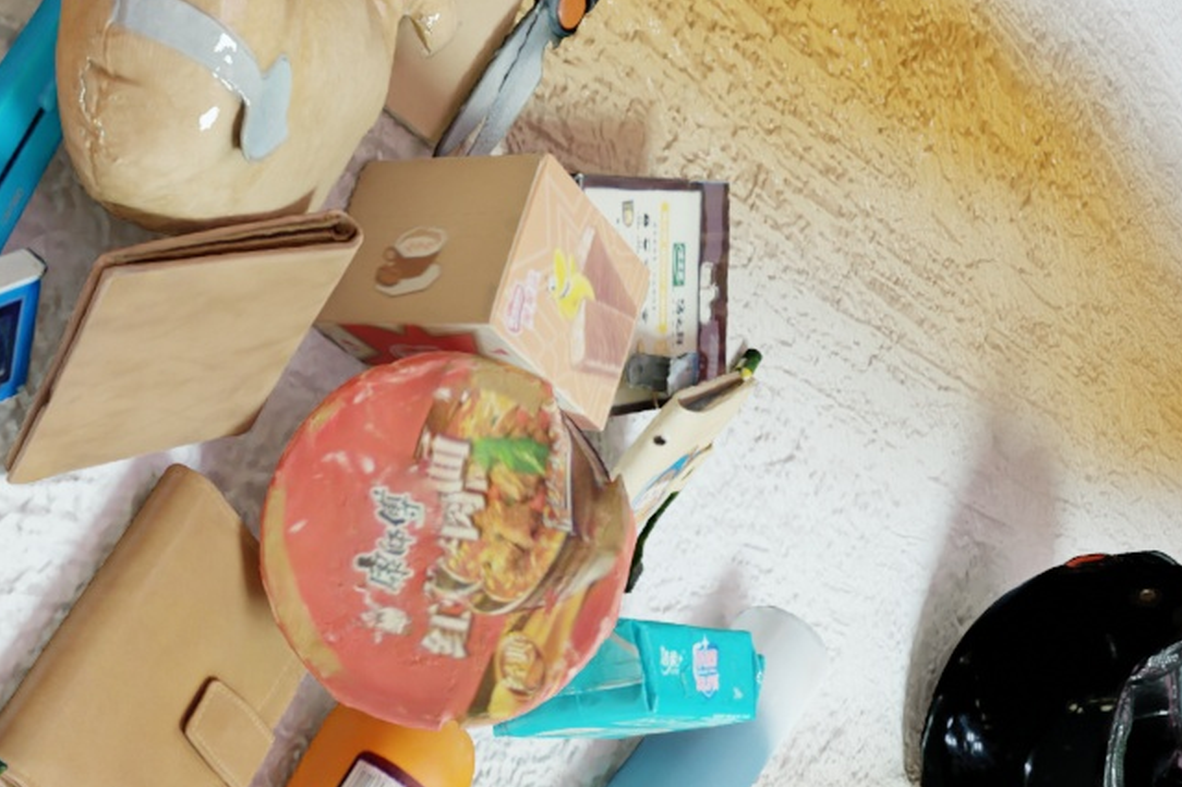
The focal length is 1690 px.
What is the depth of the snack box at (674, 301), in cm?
82.0
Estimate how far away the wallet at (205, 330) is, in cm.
57.9
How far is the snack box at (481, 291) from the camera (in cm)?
69.9
